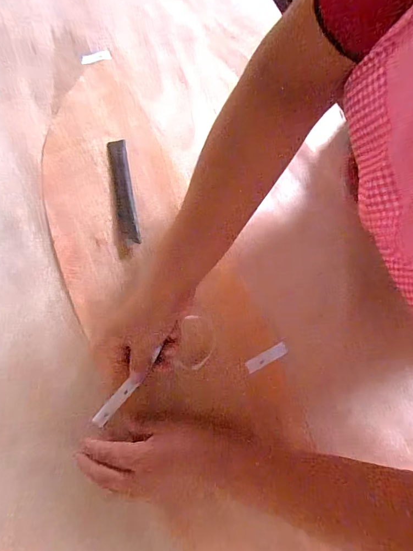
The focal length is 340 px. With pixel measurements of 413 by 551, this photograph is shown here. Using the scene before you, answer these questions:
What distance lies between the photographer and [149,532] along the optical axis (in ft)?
1.147

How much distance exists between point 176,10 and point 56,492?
2.155 feet

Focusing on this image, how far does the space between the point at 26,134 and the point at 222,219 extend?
0.314m

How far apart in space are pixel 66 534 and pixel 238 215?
35.6 cm

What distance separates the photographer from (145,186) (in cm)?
41.9

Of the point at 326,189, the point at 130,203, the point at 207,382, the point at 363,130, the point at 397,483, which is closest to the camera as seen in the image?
the point at 363,130

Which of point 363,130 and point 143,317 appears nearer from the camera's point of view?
point 363,130

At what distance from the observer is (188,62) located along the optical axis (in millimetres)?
480

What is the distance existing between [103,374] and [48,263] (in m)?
0.145

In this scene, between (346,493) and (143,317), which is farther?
(143,317)

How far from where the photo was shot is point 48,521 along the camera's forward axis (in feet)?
1.112

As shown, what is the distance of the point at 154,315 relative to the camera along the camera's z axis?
37.8cm

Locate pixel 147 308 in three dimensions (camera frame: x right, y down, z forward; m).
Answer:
(-0.067, 0.037, 0.381)

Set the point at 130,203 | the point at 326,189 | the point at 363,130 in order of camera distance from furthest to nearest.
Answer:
the point at 326,189, the point at 130,203, the point at 363,130

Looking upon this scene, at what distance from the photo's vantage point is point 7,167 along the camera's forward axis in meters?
0.434

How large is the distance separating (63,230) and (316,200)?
0.330 meters

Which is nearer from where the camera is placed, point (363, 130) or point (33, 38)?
point (363, 130)

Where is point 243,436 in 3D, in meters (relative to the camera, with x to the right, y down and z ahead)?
(0.036, 0.157, 0.337)

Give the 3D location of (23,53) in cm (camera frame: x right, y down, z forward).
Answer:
(-26.6, -32.1, 46.9)

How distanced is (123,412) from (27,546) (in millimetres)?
147

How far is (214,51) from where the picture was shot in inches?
19.41

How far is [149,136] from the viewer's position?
1.453ft

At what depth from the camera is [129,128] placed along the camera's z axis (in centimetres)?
44.2
